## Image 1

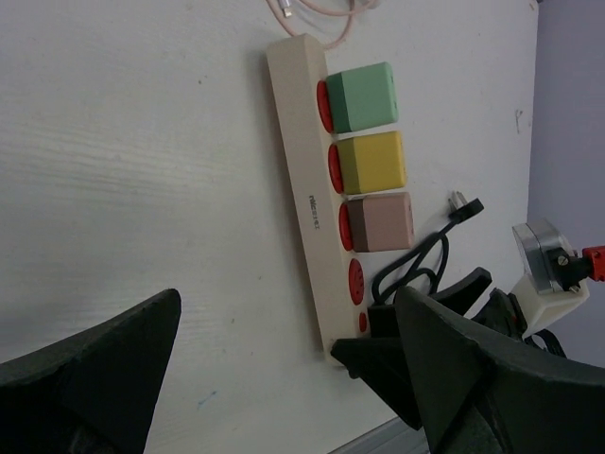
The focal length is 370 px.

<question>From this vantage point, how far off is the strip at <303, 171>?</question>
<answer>266 millimetres</answer>
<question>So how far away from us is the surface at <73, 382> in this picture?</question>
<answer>77 millimetres</answer>
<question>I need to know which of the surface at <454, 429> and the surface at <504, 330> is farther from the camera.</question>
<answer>the surface at <504, 330></answer>
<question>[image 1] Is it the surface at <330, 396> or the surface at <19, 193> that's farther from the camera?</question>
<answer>the surface at <330, 396></answer>
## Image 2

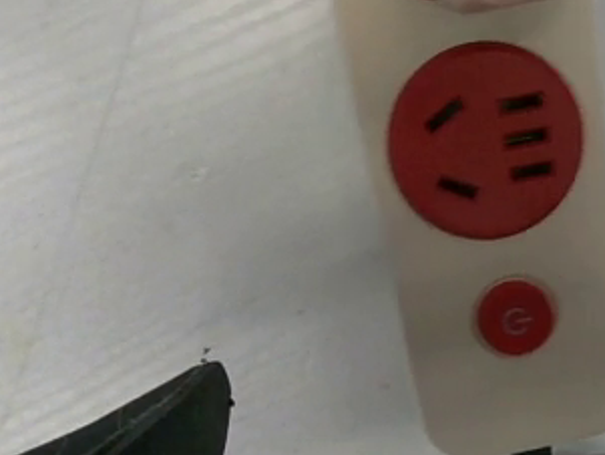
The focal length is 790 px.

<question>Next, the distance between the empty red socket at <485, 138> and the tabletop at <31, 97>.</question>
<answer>98 millimetres</answer>
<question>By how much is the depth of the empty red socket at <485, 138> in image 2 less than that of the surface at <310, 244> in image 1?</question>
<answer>130 millimetres</answer>
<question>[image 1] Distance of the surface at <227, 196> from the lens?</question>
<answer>252 millimetres</answer>
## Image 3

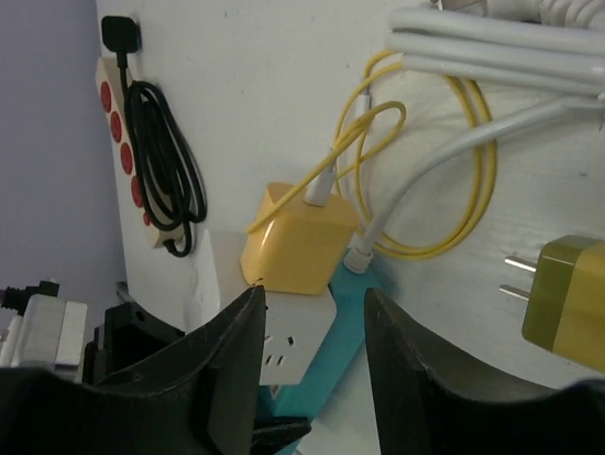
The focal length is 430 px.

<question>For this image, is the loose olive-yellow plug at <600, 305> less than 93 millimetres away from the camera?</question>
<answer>no</answer>
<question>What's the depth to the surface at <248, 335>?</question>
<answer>120 millimetres</answer>
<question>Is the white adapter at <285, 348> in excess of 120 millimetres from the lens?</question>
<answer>yes</answer>
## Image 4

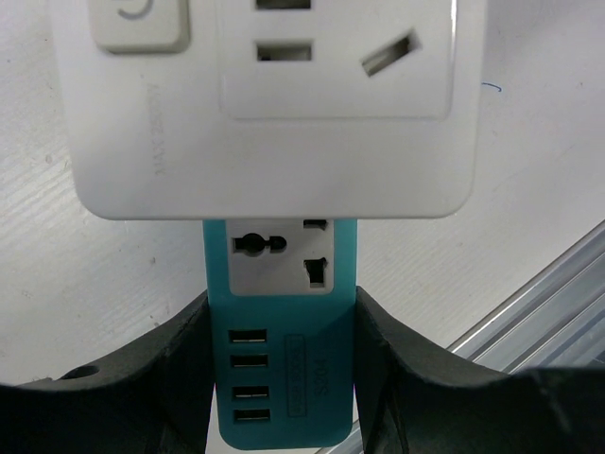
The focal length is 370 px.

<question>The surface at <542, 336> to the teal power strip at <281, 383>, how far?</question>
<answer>233 millimetres</answer>
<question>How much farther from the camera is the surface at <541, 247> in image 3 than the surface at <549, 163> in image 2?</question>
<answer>29 millimetres</answer>
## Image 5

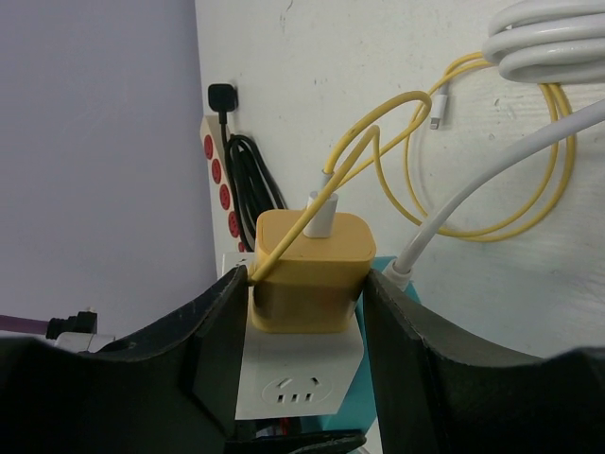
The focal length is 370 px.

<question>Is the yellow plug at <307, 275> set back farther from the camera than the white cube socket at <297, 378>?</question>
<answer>no</answer>
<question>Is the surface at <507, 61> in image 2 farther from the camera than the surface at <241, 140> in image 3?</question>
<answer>no</answer>
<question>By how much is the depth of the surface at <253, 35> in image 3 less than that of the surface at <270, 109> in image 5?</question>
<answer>109 millimetres</answer>
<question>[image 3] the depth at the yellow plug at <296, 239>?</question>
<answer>182 millimetres</answer>
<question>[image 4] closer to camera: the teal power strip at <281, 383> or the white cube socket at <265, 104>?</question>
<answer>the white cube socket</answer>
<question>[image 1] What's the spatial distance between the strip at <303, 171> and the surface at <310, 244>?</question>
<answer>55 millimetres</answer>
